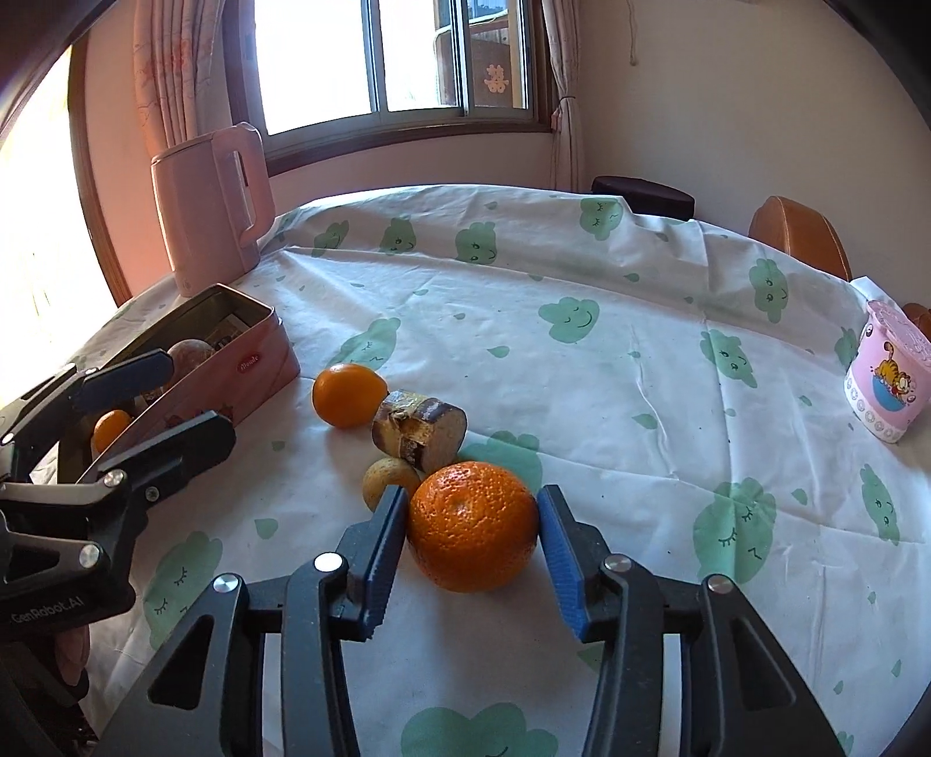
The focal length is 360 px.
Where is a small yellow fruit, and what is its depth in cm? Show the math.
Pixel: (388, 473)
Endpoints: (362, 490), (416, 471)
Span in the image = √((416 − 362)² + (490 − 471)²) = 57 px
True span ≈ 2.3 cm
Depth = focal length × true span ÷ span in the image = 360 × 2.3 ÷ 57 = 14.5 cm
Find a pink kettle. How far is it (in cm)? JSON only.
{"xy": [210, 204], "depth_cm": 30.7}
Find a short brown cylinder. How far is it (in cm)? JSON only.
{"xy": [420, 430], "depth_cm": 14.4}
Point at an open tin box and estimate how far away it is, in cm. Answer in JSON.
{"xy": [256, 356], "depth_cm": 18.9}
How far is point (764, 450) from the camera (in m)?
0.150
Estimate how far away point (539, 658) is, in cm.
10.0
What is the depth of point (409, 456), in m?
0.145
